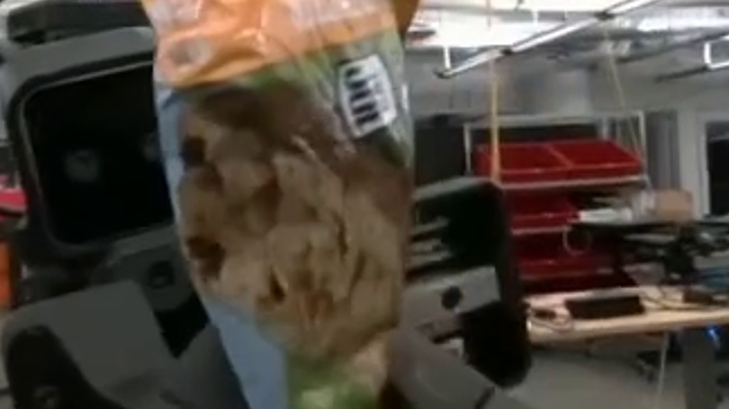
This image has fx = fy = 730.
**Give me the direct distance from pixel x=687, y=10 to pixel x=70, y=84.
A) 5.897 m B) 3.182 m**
A

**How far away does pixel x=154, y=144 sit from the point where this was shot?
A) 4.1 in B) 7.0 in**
B

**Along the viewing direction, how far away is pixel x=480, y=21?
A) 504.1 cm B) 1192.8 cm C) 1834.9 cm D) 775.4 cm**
A

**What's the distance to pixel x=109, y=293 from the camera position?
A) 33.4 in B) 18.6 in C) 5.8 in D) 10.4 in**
C

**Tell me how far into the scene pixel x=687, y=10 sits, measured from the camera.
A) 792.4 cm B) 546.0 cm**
B

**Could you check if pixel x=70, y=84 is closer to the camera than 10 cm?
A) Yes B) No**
B

